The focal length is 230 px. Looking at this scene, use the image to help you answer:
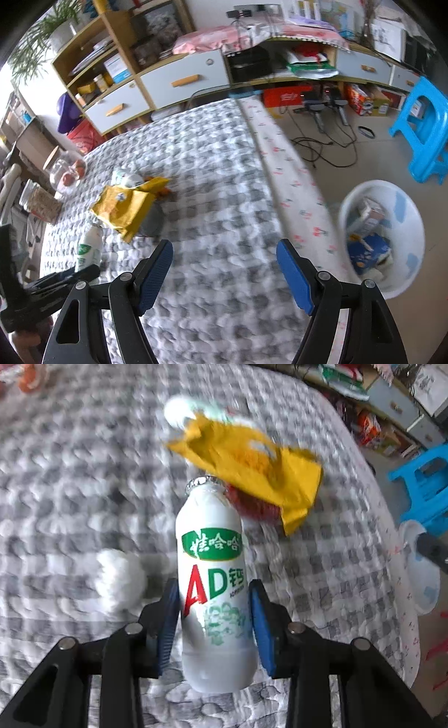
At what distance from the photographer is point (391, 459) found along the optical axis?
1.042 m

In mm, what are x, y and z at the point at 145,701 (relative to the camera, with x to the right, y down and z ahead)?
(-55, 115, 130)

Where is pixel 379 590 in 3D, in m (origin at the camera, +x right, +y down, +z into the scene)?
(0.196, 0.059, 0.233)

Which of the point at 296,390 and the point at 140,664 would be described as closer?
the point at 140,664

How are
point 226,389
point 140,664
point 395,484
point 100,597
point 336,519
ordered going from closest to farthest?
point 140,664 < point 100,597 < point 336,519 < point 226,389 < point 395,484

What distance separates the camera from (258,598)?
10.1 centimetres

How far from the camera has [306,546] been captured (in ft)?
0.708

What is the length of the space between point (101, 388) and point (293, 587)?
1.038ft

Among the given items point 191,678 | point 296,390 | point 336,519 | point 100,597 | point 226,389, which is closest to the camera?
point 191,678

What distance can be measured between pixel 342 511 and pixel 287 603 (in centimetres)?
14.1

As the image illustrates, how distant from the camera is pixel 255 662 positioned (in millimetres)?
100

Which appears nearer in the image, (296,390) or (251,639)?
(251,639)

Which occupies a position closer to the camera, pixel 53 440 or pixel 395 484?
pixel 53 440

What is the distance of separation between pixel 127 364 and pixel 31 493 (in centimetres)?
23.3

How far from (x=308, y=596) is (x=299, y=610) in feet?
0.055

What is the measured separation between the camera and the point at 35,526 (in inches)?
5.48

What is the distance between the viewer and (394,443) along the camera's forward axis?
91.7 cm

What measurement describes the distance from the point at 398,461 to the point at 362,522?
1384mm

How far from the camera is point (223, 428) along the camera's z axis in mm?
165

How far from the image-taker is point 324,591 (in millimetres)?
206

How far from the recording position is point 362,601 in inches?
8.57

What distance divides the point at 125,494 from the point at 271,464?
122 mm

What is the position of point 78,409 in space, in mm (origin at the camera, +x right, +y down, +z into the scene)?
(-164, -152, 182)
